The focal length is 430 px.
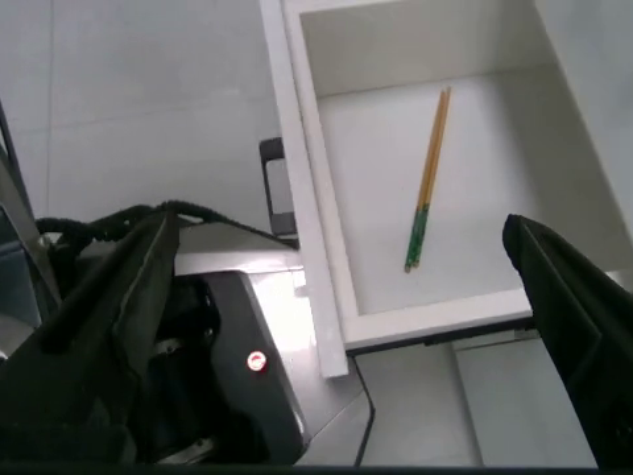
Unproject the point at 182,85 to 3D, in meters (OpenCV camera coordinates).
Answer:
(-0.315, -0.359, 1.005)

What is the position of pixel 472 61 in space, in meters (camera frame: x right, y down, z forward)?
(0.179, -0.202, 0.492)

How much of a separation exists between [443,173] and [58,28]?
1.079 metres

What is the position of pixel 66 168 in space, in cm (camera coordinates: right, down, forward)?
(-57.1, -15.8, 97.1)

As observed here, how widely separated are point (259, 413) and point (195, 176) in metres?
0.554

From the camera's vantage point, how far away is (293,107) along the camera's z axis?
34.8cm

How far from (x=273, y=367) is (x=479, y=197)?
1.125 feet

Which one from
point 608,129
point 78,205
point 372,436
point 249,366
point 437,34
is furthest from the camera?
point 78,205

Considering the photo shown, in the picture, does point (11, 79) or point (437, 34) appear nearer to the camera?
point (437, 34)

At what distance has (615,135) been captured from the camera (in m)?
0.277

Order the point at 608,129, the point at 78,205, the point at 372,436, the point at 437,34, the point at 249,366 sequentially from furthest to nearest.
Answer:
the point at 78,205
the point at 372,436
the point at 249,366
the point at 437,34
the point at 608,129

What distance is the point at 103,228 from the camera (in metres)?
0.641

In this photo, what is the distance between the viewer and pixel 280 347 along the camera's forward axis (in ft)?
1.934

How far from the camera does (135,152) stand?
96.9 centimetres

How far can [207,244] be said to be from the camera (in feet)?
2.128

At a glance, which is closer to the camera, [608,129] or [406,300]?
[608,129]

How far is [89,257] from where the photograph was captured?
2.060ft

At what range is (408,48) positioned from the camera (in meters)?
0.462

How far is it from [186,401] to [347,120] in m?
0.446

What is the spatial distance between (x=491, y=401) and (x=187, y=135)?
2.617 feet

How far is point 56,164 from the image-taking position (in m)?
0.975

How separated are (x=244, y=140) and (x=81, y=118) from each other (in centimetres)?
40.2

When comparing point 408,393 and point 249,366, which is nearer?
point 249,366
